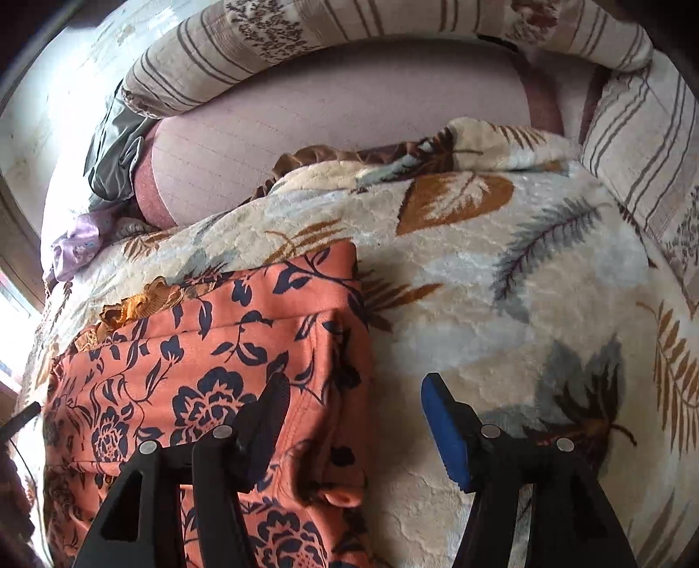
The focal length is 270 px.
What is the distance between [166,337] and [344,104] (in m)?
0.35

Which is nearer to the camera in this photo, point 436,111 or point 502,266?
point 502,266

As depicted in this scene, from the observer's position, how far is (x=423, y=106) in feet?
0.93

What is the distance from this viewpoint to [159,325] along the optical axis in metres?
0.20

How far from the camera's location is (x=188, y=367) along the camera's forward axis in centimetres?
17.0

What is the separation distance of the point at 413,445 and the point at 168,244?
0.42m

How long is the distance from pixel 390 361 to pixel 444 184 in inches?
8.89

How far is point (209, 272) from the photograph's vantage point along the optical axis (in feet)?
0.90

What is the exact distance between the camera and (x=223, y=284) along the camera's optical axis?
229 mm

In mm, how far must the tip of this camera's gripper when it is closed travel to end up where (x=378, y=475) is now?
61

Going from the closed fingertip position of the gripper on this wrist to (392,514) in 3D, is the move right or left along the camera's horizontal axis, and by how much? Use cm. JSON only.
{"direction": "right", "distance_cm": 2.2}

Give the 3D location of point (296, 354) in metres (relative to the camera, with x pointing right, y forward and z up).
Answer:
(-0.032, 0.156, -0.026)

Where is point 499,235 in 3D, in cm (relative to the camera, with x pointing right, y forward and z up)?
(13.9, 22.1, 7.1)

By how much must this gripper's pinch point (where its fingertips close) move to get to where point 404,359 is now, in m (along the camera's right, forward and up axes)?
(0.034, 0.044, 0.004)

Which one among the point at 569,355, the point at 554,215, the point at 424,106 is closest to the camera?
the point at 569,355

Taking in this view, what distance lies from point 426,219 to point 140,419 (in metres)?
0.32

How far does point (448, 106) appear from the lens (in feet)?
0.92

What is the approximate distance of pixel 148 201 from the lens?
14.04 inches

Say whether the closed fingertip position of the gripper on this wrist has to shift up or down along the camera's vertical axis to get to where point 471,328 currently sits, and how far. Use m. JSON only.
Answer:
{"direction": "up", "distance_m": 0.024}

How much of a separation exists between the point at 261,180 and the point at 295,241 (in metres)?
0.17

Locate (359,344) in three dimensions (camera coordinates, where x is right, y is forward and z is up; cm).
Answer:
(0.5, 15.7, -2.0)

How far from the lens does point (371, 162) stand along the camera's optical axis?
291mm

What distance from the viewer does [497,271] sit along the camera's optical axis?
0.645 feet

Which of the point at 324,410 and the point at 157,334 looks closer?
the point at 324,410

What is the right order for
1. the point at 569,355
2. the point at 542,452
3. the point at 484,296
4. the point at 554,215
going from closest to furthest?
the point at 542,452
the point at 569,355
the point at 484,296
the point at 554,215

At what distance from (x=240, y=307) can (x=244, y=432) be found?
5.28 inches

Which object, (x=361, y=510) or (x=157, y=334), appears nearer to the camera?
(x=361, y=510)
